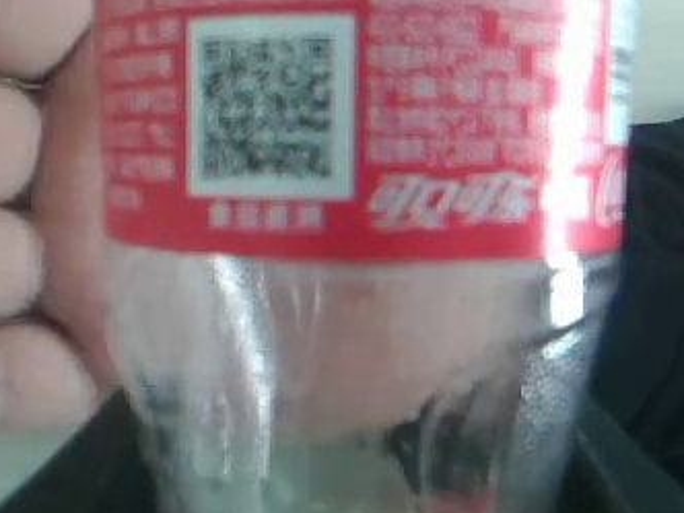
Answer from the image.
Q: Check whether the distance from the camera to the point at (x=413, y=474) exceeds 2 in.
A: yes
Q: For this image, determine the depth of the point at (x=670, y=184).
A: 311 mm
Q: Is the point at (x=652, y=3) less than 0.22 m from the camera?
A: no
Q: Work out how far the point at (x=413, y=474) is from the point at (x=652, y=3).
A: 431 mm
